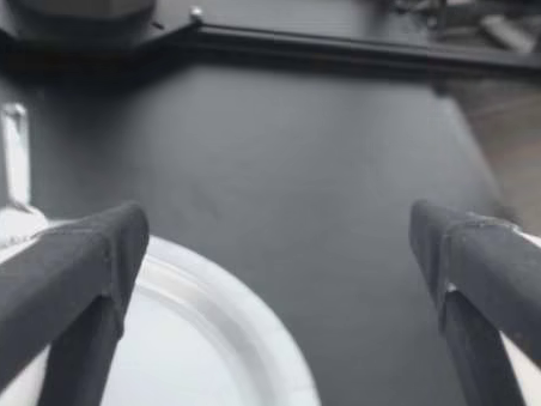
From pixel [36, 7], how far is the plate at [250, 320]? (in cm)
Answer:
33
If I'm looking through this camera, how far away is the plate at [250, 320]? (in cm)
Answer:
43
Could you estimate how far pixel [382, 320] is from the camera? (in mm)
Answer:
454
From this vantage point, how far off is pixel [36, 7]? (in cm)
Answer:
60
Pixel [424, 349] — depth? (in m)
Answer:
0.44
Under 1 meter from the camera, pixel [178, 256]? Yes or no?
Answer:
yes
